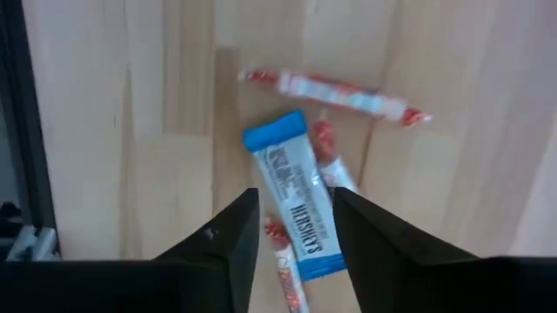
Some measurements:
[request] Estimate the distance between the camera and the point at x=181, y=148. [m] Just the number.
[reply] 0.156
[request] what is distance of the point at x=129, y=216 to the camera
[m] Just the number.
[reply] 0.168
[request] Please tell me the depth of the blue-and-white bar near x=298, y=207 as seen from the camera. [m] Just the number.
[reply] 0.151
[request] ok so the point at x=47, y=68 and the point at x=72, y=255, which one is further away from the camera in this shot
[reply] point at x=72, y=255
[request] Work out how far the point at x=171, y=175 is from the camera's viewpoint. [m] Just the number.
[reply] 0.160
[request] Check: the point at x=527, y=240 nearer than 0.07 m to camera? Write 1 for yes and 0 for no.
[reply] 0
